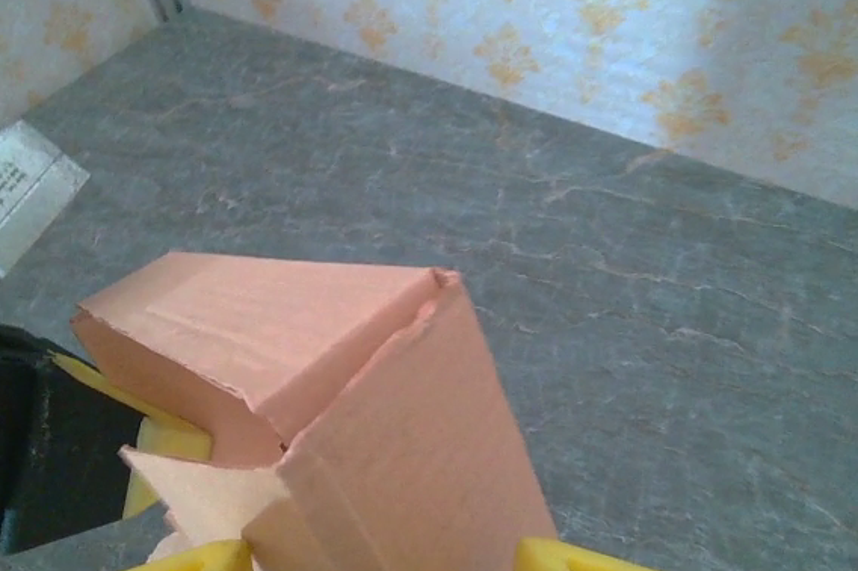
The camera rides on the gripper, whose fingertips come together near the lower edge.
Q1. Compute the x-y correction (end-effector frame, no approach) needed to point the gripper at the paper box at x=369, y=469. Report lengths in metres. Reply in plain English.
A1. The lateral and vertical move bringing the gripper in line with the paper box is 0.002m to the left and 0.018m up.

